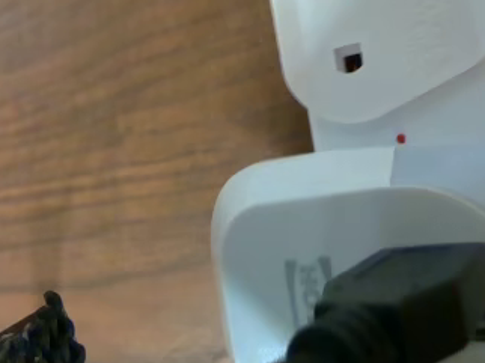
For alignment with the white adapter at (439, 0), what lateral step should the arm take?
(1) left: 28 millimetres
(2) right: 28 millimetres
2
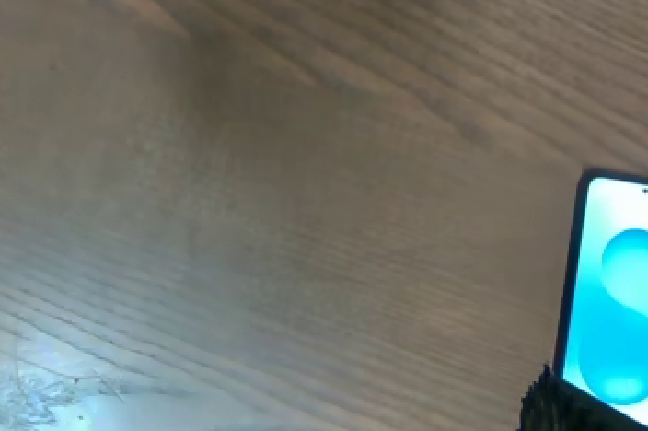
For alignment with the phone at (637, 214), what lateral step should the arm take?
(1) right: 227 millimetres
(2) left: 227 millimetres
1
